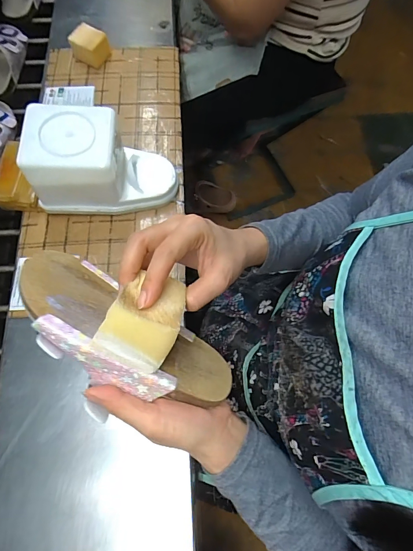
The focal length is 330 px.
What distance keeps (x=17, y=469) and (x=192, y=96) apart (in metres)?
0.799

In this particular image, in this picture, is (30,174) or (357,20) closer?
(30,174)

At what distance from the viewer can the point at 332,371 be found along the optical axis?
0.235m

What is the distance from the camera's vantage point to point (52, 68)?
0.596 m

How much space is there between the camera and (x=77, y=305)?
26.9 cm

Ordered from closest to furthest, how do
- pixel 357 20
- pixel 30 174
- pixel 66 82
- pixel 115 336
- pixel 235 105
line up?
pixel 115 336, pixel 30 174, pixel 66 82, pixel 357 20, pixel 235 105

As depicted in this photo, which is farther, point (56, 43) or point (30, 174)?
point (56, 43)

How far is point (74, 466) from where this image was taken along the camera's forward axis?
0.377 m

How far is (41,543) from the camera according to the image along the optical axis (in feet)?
1.158

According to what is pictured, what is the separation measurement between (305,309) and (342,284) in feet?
0.149

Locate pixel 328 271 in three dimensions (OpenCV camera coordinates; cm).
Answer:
(9.5, -0.3, 25.9)

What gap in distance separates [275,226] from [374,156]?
1460mm

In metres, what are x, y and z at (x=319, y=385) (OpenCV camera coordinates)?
(0.079, 0.077, 0.231)

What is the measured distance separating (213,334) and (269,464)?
208 mm

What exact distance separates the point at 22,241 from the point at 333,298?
17.03 inches

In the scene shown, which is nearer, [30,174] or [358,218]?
[358,218]

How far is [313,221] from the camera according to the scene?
36.7cm

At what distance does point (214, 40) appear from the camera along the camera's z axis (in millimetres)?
762

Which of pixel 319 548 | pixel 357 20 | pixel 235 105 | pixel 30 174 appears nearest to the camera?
pixel 319 548

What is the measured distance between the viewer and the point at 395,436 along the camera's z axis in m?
0.186

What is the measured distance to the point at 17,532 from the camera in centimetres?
35.7

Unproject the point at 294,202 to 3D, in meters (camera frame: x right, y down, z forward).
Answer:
(0.383, -0.319, 1.448)

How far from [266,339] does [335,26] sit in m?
0.647
